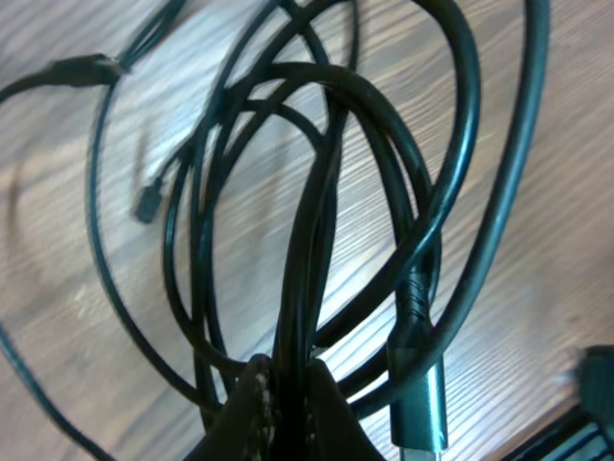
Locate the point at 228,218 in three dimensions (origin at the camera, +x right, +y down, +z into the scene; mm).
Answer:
(-51, -8, 266)

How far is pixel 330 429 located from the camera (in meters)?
0.061

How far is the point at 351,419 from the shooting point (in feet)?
0.213

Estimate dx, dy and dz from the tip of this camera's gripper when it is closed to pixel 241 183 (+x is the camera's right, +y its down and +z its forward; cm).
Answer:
(-3.9, -6.4, 17.0)

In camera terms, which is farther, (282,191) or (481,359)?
(481,359)

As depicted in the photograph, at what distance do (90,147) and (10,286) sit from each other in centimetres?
9.6

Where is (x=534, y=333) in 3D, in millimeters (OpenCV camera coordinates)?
(174, 79, 321)

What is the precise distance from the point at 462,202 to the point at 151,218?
0.211 metres

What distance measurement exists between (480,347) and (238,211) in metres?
0.206

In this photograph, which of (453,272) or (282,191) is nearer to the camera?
(282,191)

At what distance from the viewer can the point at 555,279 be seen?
0.319m

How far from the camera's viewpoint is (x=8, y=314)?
246 mm

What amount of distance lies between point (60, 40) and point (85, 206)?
0.097m

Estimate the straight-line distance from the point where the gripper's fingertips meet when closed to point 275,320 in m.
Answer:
0.187

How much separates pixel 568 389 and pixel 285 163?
28.8 cm

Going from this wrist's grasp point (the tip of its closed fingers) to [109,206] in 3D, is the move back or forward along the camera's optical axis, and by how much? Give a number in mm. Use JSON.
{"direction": "forward", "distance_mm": 155}

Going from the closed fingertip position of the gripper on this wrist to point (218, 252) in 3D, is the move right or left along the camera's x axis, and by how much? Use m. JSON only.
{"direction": "left", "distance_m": 0.054}

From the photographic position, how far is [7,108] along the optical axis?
23.3 cm

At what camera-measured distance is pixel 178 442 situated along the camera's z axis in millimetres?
276

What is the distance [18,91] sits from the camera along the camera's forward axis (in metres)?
0.234

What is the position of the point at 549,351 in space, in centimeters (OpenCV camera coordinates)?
(18.9, 9.4, 32.6)

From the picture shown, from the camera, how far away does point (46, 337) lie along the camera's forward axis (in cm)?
25.2

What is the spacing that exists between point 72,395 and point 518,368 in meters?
0.319

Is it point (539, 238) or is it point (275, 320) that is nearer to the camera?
point (275, 320)

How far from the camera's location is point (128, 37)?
9.52 inches
